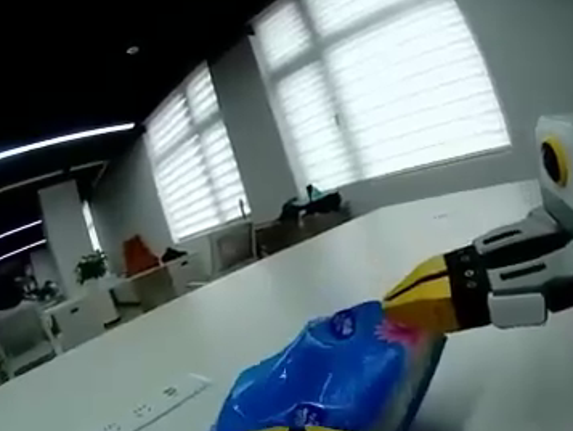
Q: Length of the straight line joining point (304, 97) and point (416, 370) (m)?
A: 2.93 m
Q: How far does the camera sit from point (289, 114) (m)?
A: 3.04 m
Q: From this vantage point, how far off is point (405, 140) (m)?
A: 2.29 m
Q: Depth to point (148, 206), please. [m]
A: 5.27 m
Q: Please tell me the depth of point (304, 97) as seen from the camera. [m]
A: 2.87 m
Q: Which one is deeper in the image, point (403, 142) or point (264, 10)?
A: Point (264, 10)
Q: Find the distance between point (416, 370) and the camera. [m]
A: 0.16 m
